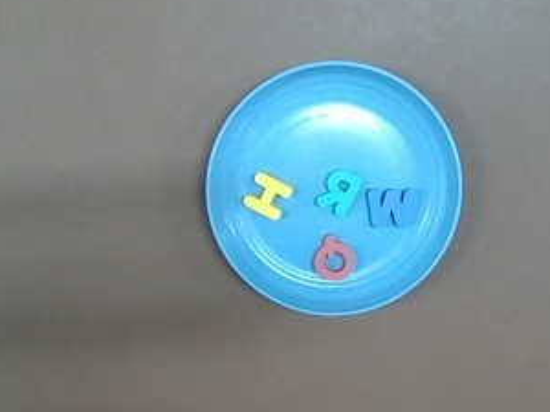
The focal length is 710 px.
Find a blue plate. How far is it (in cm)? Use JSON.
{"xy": [336, 184], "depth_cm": 56.0}
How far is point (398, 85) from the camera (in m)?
0.529
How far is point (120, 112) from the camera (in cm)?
55.0
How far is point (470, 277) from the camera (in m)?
0.591
